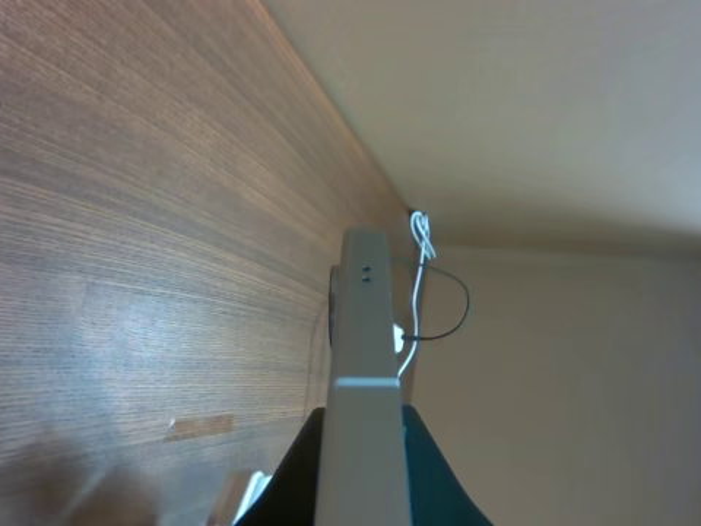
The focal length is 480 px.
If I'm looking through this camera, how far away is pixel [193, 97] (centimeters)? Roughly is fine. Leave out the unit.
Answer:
36
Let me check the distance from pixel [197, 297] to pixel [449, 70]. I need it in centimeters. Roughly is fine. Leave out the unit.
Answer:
34
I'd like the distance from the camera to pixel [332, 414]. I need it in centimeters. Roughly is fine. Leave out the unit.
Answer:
8
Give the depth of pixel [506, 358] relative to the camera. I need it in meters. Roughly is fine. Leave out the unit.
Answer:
1.07
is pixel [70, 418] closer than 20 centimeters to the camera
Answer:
no
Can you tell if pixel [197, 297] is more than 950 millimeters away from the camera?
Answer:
no
